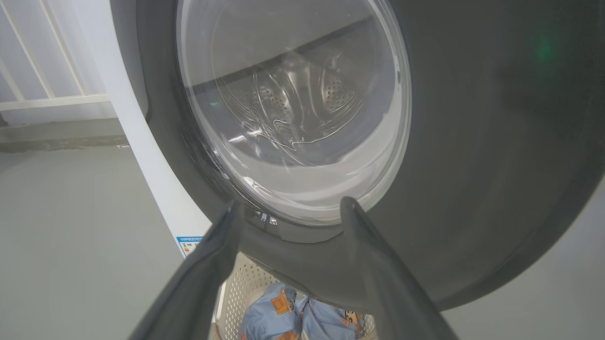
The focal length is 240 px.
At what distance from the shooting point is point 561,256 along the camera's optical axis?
2.038 ft

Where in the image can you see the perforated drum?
(299, 98)

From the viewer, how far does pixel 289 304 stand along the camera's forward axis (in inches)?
18.68

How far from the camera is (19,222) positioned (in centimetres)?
77.0

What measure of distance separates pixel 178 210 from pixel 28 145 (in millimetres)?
1295

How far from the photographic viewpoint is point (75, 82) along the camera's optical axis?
1.081 metres

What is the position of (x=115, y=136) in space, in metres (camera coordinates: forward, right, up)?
(1.148, -0.898, 0.159)

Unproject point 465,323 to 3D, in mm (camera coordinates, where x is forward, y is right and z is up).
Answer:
(506, 330, -311)

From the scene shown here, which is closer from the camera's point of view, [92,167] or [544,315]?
[544,315]

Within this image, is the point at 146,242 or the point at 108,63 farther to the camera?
the point at 146,242

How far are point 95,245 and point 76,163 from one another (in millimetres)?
637

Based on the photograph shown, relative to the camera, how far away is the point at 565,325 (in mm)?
487

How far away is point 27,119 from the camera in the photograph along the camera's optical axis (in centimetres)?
120.0

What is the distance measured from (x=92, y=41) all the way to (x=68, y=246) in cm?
66.8

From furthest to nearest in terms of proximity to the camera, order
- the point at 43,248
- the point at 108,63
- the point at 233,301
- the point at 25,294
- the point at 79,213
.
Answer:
1. the point at 79,213
2. the point at 43,248
3. the point at 25,294
4. the point at 233,301
5. the point at 108,63

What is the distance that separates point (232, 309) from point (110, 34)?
489 millimetres

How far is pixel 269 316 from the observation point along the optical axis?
45.3 centimetres

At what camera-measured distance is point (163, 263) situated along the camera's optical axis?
64.2 centimetres
